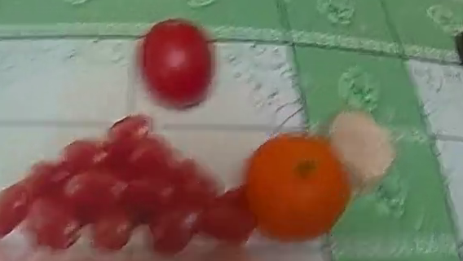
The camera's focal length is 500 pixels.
The breadth of the tomato at (174, 47) is about 2.7 cm.
Comparing how far the tangerine at (297, 183) and the tomato at (174, 47) are from the camera, the nearer is the tangerine.
From the image, the width of the tangerine at (297, 183) is estimated at 3.3 cm.
